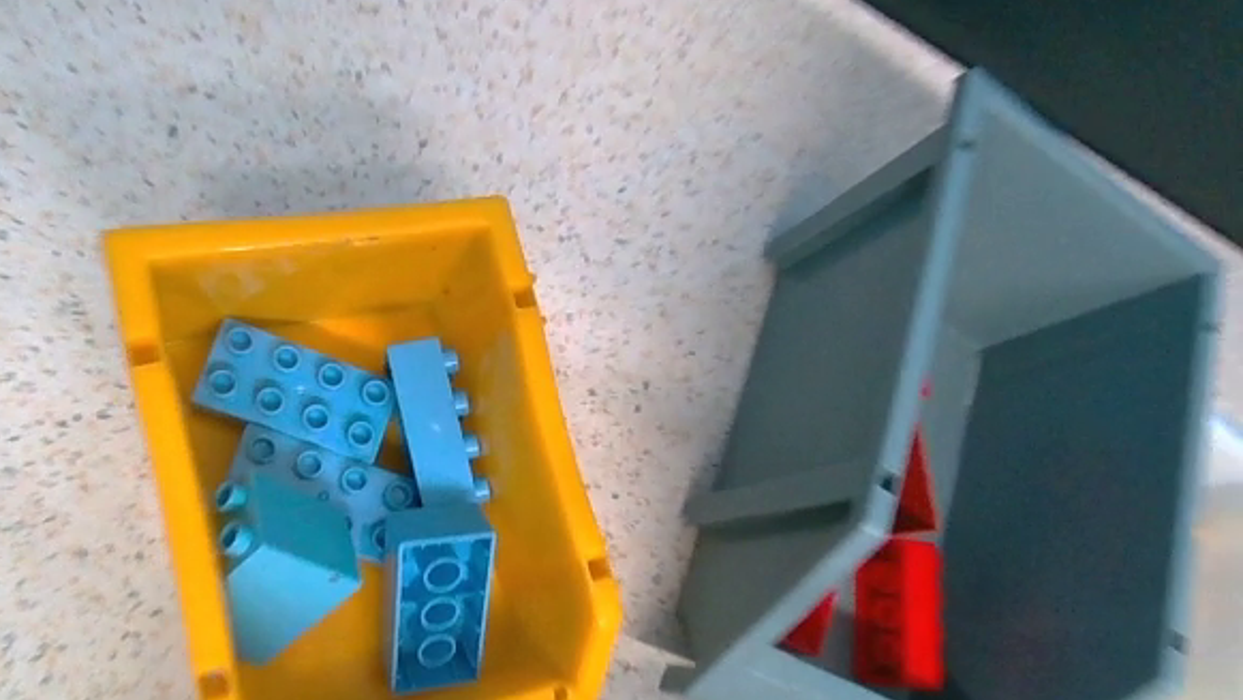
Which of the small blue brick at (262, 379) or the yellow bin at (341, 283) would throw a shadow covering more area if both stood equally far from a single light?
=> the yellow bin
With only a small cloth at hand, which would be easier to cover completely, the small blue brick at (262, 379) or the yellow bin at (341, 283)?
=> the small blue brick
